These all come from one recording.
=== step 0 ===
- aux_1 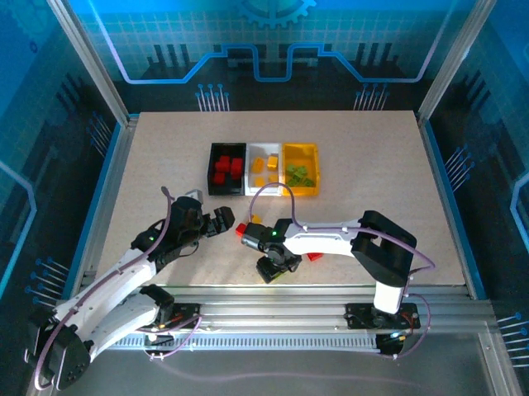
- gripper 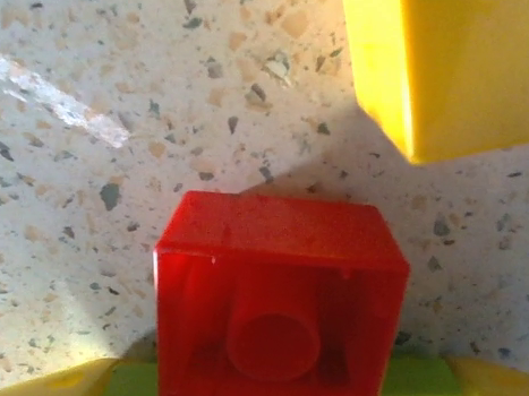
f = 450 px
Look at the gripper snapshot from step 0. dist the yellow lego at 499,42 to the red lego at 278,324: 4.4 cm
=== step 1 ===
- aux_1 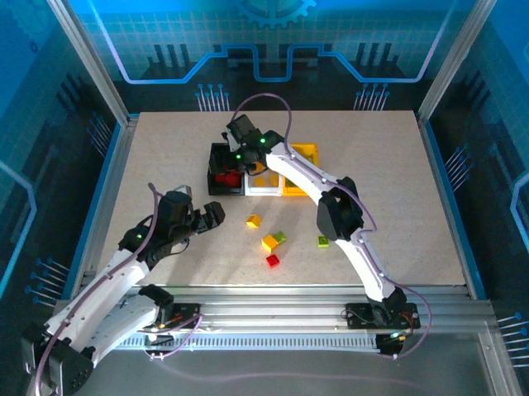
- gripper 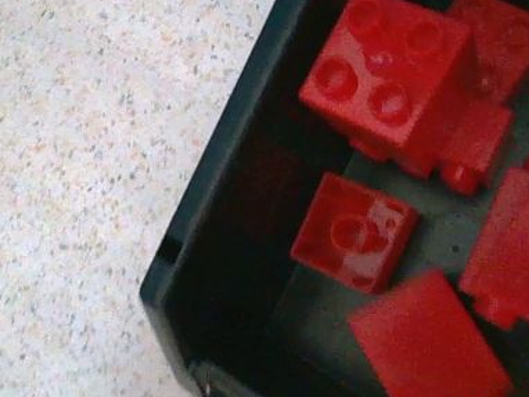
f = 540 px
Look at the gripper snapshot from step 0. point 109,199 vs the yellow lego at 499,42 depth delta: 4.1 cm
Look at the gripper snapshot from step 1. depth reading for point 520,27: 17.2 cm
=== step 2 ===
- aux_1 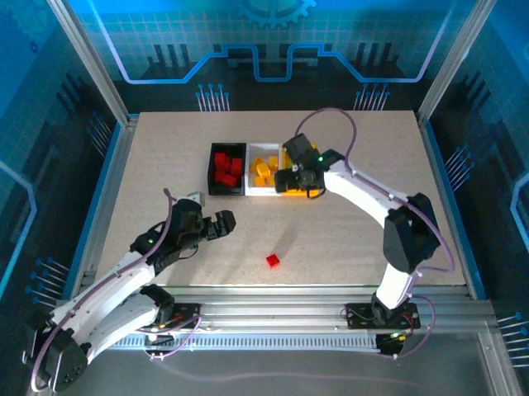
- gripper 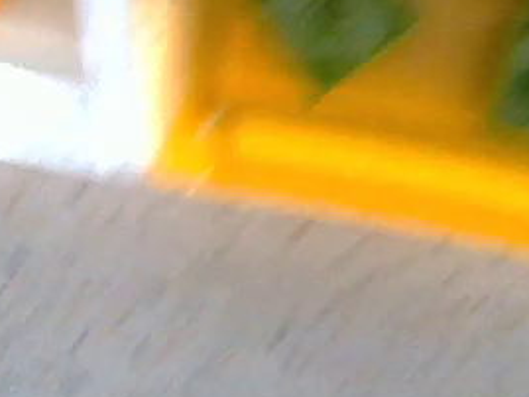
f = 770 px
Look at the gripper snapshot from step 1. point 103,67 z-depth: 27.6 cm
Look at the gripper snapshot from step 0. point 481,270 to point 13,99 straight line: 8.6 cm
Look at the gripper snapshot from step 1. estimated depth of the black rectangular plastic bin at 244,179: 15.3 cm
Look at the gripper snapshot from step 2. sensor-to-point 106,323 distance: 22.0 cm
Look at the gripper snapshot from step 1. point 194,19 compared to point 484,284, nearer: Point 484,284
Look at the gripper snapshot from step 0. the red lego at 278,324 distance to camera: 6.2 cm
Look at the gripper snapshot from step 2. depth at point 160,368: 22.0 cm
